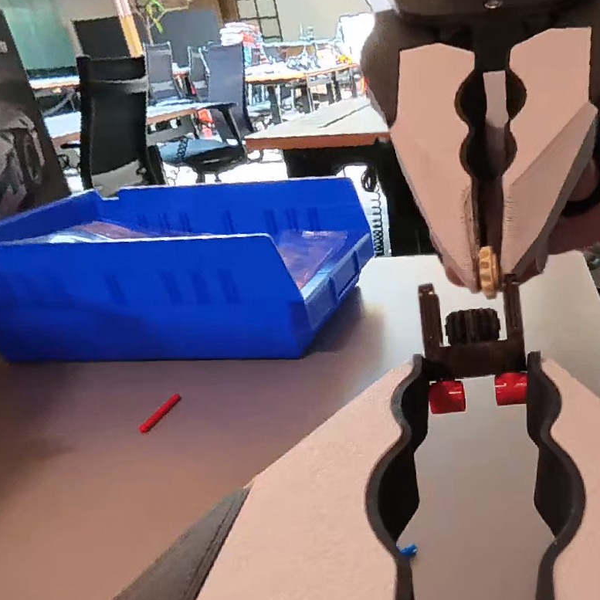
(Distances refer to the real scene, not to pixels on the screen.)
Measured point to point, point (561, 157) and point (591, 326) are 36.3 cm apart.
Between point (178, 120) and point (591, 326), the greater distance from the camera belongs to point (178, 120).
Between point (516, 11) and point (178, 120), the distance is 428.6 cm.
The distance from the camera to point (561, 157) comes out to 16.8 cm.
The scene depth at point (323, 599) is 7.2 cm.
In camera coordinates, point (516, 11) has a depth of 21.6 cm.
